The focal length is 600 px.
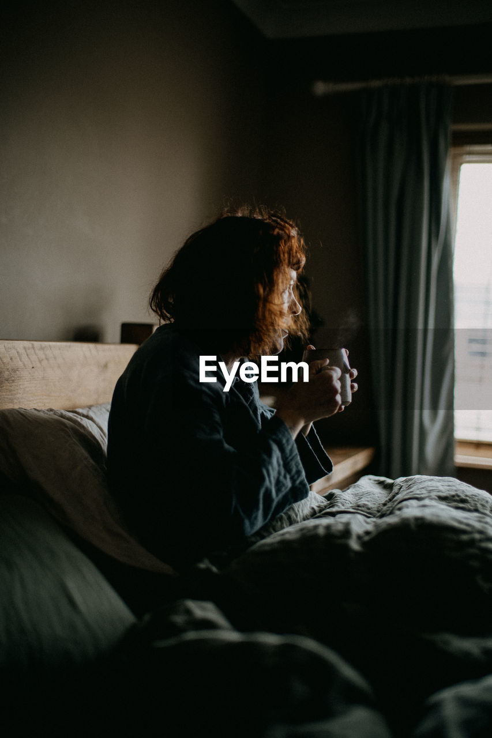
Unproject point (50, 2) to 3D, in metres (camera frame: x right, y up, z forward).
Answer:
(-0.47, 0.89, 1.46)

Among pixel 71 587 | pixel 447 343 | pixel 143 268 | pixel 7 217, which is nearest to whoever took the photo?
pixel 71 587

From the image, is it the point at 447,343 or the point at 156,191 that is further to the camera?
the point at 447,343

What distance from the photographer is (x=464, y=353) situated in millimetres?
2666

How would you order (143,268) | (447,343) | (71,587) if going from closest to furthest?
(71,587) < (143,268) < (447,343)

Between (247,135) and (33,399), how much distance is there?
1.96m

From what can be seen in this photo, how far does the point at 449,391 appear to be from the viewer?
8.41ft

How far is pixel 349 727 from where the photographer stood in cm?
50

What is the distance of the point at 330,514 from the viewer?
3.44 ft

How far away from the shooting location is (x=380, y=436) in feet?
8.59

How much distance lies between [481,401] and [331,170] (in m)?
1.26

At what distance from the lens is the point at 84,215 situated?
1.66 meters

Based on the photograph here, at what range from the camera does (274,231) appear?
45.3 inches

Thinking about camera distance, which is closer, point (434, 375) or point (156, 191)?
point (156, 191)

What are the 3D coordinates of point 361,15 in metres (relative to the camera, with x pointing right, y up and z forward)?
(0.53, 1.61, 2.73)

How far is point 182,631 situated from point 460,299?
2.34m

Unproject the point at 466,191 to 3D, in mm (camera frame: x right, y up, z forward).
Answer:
(980, 786, 2668)

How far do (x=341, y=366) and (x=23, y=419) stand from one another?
57 centimetres

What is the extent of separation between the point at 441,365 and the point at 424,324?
193 millimetres

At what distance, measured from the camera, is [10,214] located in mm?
1379

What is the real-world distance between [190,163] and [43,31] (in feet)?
2.91

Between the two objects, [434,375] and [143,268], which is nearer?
[143,268]

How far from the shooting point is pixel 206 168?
242 cm
